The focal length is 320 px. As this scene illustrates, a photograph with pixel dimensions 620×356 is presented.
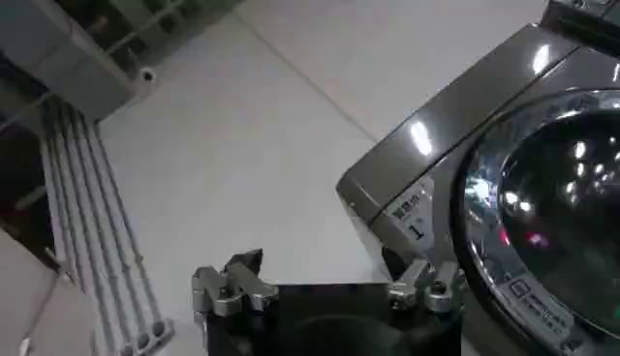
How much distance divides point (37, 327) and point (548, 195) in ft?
4.764

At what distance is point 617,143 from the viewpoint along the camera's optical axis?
607mm

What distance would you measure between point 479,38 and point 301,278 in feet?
5.512

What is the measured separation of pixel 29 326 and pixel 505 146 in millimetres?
1391

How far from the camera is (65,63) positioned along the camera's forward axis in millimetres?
2215

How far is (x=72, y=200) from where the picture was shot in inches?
86.03

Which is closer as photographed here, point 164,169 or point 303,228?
point 303,228

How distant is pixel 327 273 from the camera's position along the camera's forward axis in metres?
1.452

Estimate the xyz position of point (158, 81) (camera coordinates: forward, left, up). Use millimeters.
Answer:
(2568, 1206, 780)

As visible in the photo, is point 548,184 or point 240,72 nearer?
point 548,184

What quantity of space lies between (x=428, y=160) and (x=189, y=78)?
224.4 centimetres

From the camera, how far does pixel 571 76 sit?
72.3cm

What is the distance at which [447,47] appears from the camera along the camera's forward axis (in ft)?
6.171

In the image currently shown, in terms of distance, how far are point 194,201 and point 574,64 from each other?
177.2 centimetres

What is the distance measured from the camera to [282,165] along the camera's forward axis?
1.824 m

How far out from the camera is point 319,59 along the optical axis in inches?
84.57

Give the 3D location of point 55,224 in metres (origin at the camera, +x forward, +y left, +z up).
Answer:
(2.112, 1.679, -0.311)

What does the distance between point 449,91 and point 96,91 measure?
2615 millimetres

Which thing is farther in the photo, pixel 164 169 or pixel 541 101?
pixel 164 169

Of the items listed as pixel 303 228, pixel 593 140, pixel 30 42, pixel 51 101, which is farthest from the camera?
pixel 51 101

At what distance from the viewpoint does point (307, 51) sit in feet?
7.285

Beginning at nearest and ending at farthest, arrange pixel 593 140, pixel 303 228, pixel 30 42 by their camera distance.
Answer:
pixel 593 140 → pixel 303 228 → pixel 30 42

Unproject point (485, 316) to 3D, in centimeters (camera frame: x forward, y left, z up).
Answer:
(56.4, -31.7, -24.7)
